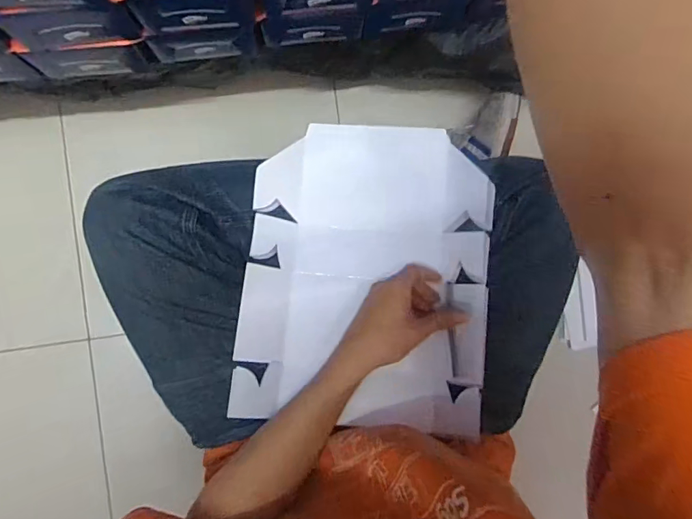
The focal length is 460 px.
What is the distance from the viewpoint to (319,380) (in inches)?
17.56

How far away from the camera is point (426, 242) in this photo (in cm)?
53.8

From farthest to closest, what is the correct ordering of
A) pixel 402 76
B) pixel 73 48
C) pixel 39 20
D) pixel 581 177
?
pixel 402 76 > pixel 73 48 > pixel 39 20 > pixel 581 177

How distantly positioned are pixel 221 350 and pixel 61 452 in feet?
2.48

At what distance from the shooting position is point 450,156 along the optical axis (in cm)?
52.9

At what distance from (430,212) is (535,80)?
365 millimetres

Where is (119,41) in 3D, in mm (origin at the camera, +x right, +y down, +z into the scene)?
(-229, -219, 465)

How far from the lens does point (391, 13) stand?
0.49m

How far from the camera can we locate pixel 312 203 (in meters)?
0.55

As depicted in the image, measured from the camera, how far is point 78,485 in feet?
3.32

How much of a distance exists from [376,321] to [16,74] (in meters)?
0.46

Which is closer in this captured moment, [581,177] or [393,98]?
[581,177]

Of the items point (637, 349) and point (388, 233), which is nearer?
point (637, 349)

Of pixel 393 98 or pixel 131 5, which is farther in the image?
pixel 393 98

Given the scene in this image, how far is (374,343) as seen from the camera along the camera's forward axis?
0.45 metres

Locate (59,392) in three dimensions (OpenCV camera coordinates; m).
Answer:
(-0.617, 0.286, 0.994)

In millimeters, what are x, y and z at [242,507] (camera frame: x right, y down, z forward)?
(-90, 213, 397)

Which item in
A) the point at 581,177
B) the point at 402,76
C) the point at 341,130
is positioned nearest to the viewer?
the point at 581,177

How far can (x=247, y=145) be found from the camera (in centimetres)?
71.3

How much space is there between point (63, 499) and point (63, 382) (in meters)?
0.25

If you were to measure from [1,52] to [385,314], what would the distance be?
0.45 m

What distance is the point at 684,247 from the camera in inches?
6.93

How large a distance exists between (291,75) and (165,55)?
17.3 centimetres
